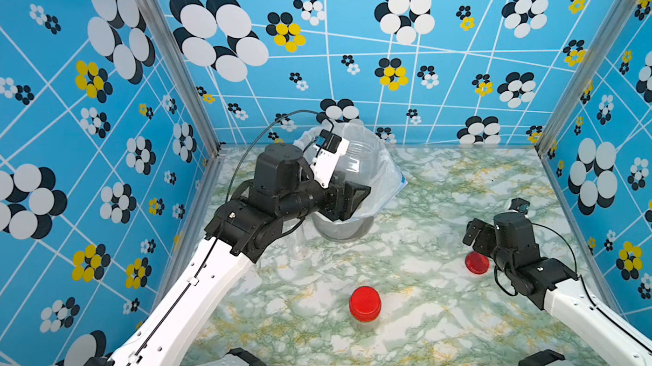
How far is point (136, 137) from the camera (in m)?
0.851
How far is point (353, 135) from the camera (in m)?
0.924
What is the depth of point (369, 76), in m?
1.056
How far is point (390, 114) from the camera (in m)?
1.176
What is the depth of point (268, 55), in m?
0.999
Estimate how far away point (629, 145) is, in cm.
88.2
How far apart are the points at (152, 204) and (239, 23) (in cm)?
54.0
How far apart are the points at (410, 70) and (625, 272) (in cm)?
79.7
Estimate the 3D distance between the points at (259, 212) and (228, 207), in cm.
4.2
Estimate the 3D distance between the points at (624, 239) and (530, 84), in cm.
51.0
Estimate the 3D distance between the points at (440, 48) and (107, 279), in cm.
100.8
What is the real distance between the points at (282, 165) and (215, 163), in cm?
83.3
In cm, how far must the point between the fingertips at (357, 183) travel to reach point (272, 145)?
21.2
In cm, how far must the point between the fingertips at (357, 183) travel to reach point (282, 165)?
21.9
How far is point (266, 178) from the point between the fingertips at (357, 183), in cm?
23.0
